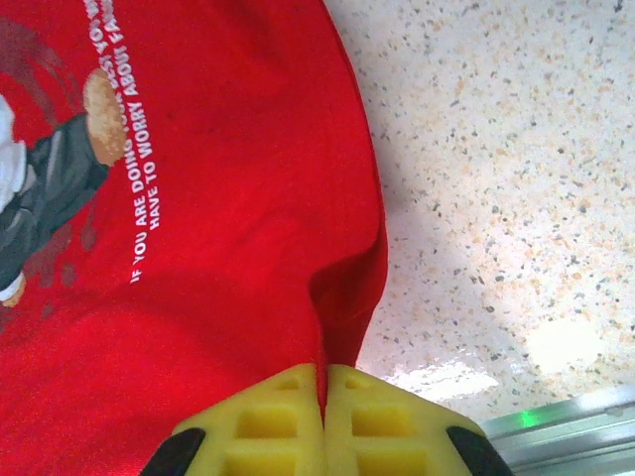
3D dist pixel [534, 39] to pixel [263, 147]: 14.2 cm.
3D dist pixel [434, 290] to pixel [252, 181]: 11.5 cm.
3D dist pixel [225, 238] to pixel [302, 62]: 10.6 cm.
